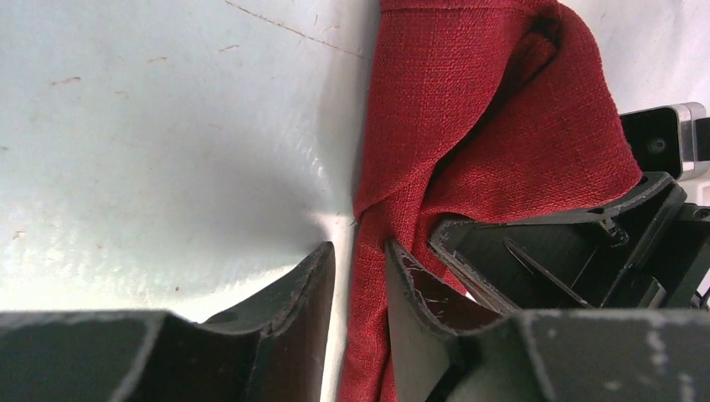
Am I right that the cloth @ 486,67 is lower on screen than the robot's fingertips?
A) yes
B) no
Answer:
B
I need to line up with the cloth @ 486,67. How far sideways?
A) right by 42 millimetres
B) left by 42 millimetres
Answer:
A
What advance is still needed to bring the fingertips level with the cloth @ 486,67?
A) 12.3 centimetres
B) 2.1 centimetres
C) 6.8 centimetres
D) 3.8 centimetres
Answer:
B
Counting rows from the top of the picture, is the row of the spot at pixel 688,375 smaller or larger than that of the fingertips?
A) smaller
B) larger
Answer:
B
